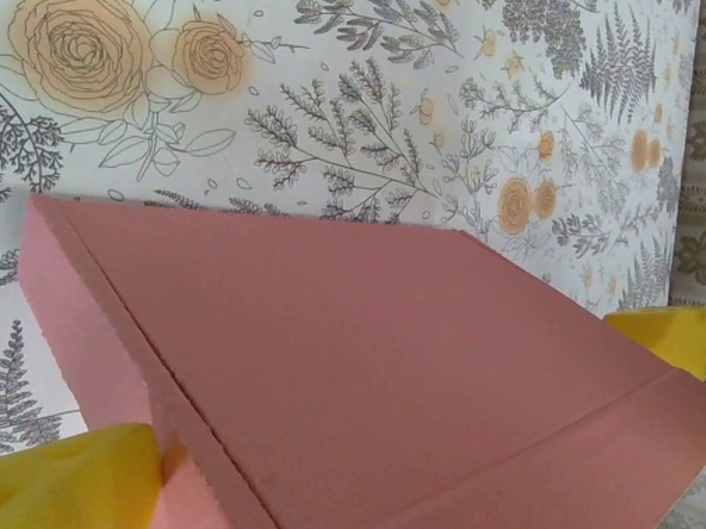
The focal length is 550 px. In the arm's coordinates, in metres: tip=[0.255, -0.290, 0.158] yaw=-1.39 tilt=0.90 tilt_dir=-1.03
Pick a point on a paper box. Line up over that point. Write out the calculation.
Paper box: pixel (376, 403)
Where the gripper would land: (346, 406)
Gap right in the picture: about 0.010 m
Gap up in the picture: about -0.003 m
Picture right, in the arm's axes = (cos(yaw), sin(yaw)) = (cos(-1.39), sin(-1.39)) = (0.180, -0.984)
Picture up, in the arm's axes = (-sin(yaw), cos(yaw)) = (0.984, 0.180)
Move = gap right * picture right + gap up * picture up = 0.010 * (0.180, -0.984) + (-0.003) * (0.984, 0.180) = (-0.001, -0.010) m
Target = tip + move = (0.255, -0.290) + (-0.001, -0.010) = (0.254, -0.300) m
Distance to move = sqrt((-0.001)^2 + (-0.010)^2) = 0.010 m
Lined up already (within 0.02 m)? 0.010 < 0.02, so yes
